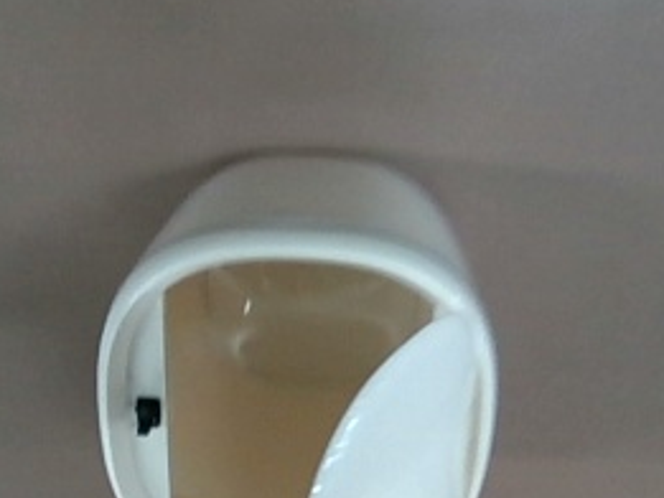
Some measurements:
[request] Estimate the camera's range to the spot at <278, 298>. A rough figure will do.
[reply] about 17 inches
[request] Distance of the spot at <632, 242> from the lens? A rough figure will do.
[reply] about 17 inches
[request] How far away from the viewer does the can at <268, 329> sit? A rough figure will do.
[reply] about 18 inches
[request] From where this photo was taken, how far away is the spot at <538, 290>? A rough figure will do.
[reply] about 18 inches
[request] Where along the depth axis is the spot at <100, 186>, counting from the camera? A rough figure will do.
[reply] about 17 inches
